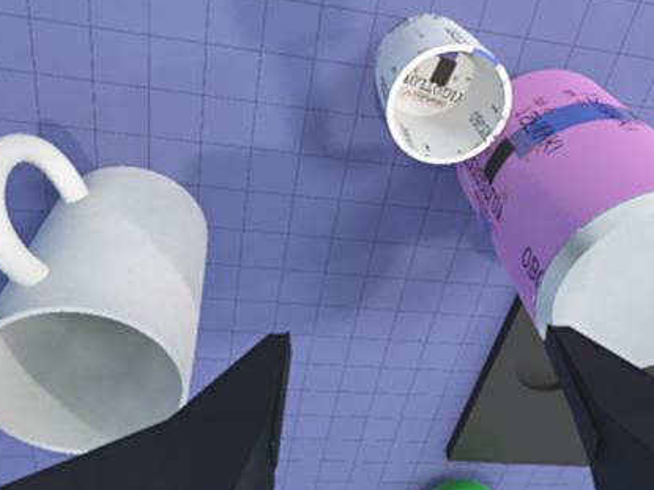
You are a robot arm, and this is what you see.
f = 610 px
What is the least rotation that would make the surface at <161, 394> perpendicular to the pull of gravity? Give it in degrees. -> Approximately 90 degrees.
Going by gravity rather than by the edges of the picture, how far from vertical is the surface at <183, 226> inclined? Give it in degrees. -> Approximately 1 degree.
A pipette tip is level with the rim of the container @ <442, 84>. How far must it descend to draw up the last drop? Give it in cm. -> Approximately 4 cm.
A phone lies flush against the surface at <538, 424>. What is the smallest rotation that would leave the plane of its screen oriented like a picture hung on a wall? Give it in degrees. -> Approximately 90 degrees.
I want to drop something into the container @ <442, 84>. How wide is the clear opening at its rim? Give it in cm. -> Approximately 4 cm.
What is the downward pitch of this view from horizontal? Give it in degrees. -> Approximately 55 degrees.
